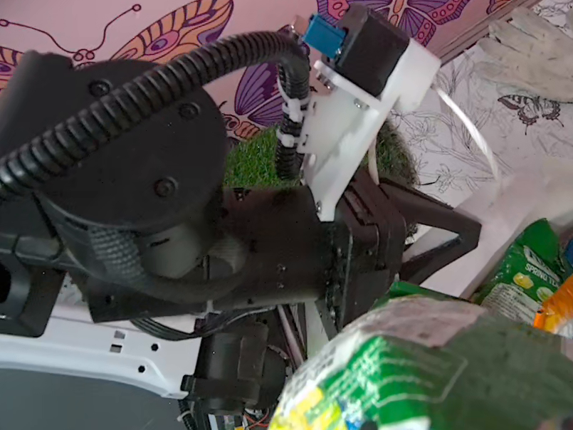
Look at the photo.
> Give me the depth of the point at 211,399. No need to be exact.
465 millimetres
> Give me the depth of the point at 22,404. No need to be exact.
754 millimetres
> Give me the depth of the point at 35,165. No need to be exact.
141 millimetres
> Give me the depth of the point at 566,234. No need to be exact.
343 millimetres
